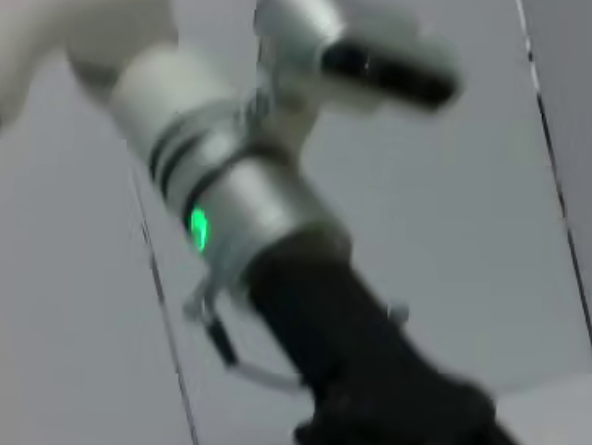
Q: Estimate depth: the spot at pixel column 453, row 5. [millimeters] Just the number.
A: 958
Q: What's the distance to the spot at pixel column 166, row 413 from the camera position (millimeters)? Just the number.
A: 879
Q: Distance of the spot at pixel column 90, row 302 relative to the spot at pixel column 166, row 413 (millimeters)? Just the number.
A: 119
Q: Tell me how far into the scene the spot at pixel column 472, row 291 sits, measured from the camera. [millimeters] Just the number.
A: 954
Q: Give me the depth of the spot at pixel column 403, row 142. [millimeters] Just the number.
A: 941
